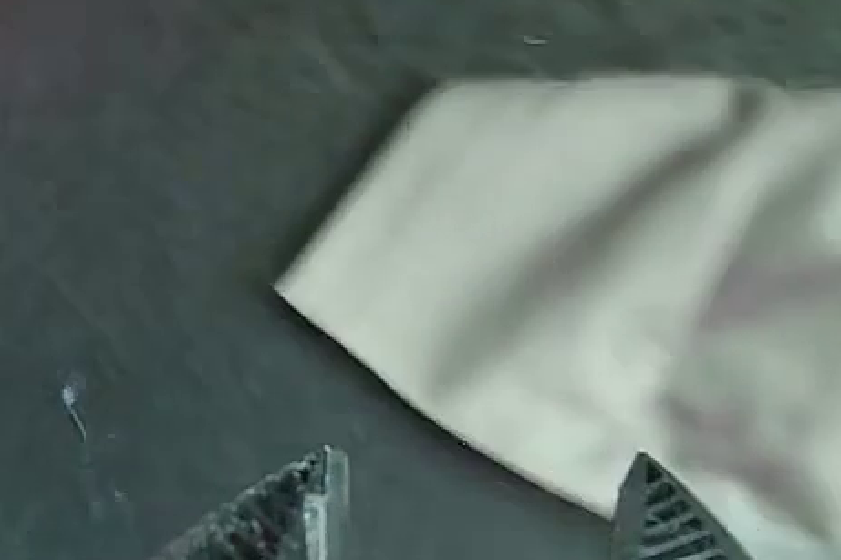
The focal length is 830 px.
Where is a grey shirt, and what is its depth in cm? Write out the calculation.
Location: (654, 267)
Endpoints: (597, 512), (803, 89)
Span in the image = sqrt((803 - 597)^2 + (512 - 89)^2) = 470 px
Real span ≈ 12.3 cm
Distance = focal length * real span / span in the image = 830 * 12.3 / 470 = 21.7 cm
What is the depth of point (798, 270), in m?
0.220
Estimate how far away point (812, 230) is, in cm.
21.8
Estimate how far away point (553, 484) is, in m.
0.232
